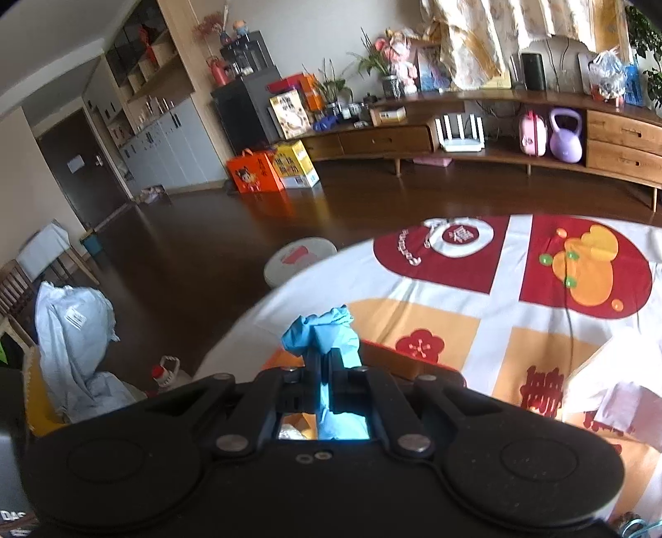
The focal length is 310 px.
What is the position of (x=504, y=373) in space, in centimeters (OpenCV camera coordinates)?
(18.2, 9.2, 26.4)

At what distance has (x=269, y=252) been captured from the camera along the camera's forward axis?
5.279 feet

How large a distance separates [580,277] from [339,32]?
6.619 ft

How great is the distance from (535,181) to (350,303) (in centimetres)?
151.0

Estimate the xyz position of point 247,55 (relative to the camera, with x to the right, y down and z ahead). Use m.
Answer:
(-0.590, -1.732, 1.830)

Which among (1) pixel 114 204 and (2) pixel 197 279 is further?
(1) pixel 114 204

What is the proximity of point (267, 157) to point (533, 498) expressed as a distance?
222.9 centimetres

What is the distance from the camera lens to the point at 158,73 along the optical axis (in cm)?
223.3

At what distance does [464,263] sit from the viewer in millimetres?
397

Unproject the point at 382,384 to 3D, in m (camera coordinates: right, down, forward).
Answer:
(0.017, 0.030, 0.086)

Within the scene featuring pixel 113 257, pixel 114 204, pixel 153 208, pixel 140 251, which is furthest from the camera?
pixel 114 204

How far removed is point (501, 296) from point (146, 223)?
3577 millimetres

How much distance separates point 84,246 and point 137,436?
403.5 cm

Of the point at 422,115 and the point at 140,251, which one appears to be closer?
the point at 422,115

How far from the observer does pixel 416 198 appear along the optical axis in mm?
1531

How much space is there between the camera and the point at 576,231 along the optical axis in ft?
1.182

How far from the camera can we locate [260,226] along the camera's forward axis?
1.881 metres

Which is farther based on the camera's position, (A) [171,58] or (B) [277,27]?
(A) [171,58]

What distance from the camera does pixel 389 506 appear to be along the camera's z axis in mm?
40

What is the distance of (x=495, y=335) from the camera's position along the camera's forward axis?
0.988 ft

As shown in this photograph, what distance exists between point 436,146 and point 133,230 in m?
3.254

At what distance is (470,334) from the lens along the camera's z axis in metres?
0.315

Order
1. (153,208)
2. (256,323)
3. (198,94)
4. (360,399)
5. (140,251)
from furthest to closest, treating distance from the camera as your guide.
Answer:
1. (153,208)
2. (140,251)
3. (198,94)
4. (256,323)
5. (360,399)
